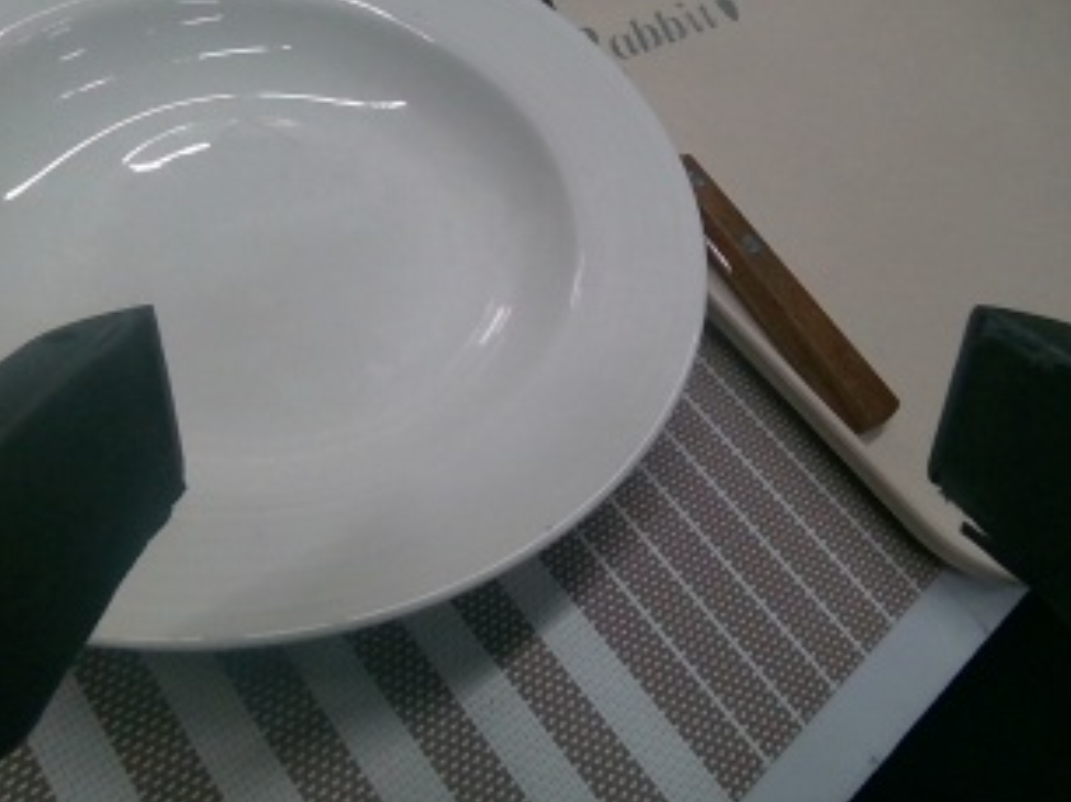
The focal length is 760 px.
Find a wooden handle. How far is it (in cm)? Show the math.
Location: (810, 341)
Opposite edges: (752, 315), (797, 277)
Size in the image = sqrt((797 - 752)**2 + (315 - 277)**2) = 59 px
True size ~ 1.7 cm
Depth = focal length * true size / size in the image = 760 * 1.7 / 59 = 21.9 cm
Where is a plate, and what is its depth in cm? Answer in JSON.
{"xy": [351, 166], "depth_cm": 21.5}
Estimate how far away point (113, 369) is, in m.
0.074
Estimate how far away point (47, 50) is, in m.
0.193
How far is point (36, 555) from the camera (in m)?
0.064
